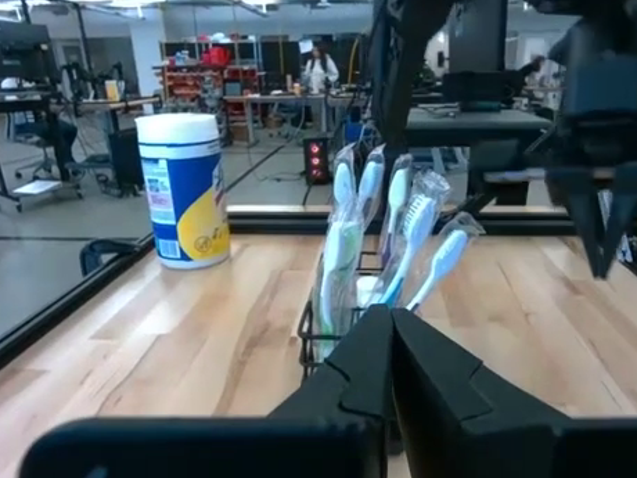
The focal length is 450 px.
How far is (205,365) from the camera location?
480 millimetres

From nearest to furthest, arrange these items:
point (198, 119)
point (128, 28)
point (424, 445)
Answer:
point (424, 445) → point (198, 119) → point (128, 28)

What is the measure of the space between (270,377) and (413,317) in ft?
1.261

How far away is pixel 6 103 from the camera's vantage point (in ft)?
12.699

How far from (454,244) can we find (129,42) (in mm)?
5492

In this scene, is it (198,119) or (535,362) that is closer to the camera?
(535,362)

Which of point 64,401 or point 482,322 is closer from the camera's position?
point 64,401

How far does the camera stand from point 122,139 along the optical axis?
409.8 cm

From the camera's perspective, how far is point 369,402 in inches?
2.41

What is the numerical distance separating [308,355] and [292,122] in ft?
16.243

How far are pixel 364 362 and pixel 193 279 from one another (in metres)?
0.636

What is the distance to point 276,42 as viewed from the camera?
5.038m

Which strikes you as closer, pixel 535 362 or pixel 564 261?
pixel 535 362

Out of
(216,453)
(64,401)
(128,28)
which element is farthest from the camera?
(128,28)

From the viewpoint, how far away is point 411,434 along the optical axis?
3.20 inches

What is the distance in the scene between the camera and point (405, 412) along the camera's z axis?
0.086 meters

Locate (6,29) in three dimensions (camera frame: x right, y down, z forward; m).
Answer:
(-2.473, -1.660, 3.746)

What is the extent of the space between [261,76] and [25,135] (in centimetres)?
234.7

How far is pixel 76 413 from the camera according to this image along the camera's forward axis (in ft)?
1.376

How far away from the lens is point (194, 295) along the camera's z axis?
24.81 inches

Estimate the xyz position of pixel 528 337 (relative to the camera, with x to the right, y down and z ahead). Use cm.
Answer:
(24.5, 11.5, 50.6)

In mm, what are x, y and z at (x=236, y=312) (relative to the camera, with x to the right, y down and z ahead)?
(-105, 95, 585)

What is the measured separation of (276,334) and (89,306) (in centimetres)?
26.5
